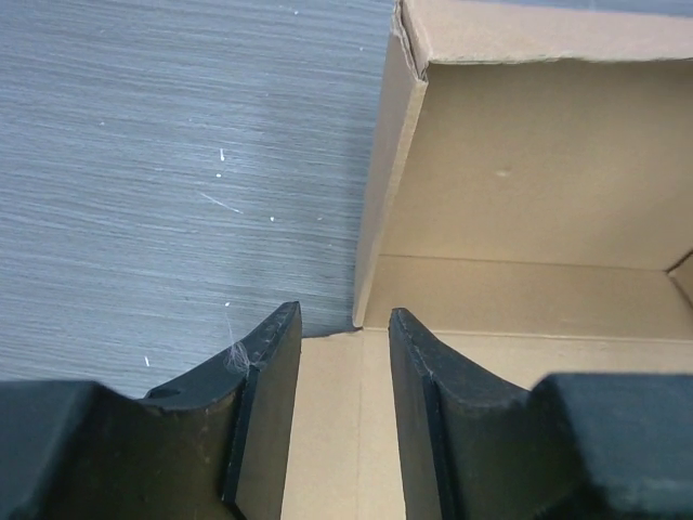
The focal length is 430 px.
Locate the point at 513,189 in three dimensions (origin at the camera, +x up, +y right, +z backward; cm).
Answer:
(4.5, 10.2, -25.9)

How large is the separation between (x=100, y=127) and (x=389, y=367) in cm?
29.5

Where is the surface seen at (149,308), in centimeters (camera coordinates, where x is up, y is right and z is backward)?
(-3.4, -14.5, -31.0)

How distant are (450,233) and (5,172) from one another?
0.34 m

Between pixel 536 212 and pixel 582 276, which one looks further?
pixel 582 276

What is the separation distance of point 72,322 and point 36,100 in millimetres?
184

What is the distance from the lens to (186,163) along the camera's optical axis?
33.3 centimetres

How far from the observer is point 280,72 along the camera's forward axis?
0.35m

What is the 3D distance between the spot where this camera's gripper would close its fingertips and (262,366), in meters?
0.06

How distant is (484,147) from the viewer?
9.13 inches

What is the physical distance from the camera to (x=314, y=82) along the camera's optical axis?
1.150 feet

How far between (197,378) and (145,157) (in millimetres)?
300

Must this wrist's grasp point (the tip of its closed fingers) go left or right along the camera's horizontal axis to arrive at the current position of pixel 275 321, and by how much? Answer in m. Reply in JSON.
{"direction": "left", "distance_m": 0.019}

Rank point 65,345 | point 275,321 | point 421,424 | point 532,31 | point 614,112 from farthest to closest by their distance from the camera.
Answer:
point 65,345
point 614,112
point 532,31
point 275,321
point 421,424

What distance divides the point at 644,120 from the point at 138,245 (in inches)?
13.13

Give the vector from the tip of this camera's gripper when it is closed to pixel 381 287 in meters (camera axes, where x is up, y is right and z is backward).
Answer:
(-0.002, 0.027, -0.159)

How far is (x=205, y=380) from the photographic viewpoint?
80 millimetres

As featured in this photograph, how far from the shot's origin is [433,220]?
0.934 ft

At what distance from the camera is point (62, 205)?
0.32 m

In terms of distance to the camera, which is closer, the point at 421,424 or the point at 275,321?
the point at 421,424

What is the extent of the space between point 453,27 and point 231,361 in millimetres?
139

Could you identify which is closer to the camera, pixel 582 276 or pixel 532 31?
pixel 532 31

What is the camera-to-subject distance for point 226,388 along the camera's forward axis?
0.07m

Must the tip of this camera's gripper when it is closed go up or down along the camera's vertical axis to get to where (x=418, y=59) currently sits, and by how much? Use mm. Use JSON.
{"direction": "up", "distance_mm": 88}

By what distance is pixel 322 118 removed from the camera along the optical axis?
1.131ft

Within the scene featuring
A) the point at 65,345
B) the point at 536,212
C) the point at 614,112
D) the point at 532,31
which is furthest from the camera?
the point at 65,345

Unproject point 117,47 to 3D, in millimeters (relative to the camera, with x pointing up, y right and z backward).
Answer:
(179, -192, -350)
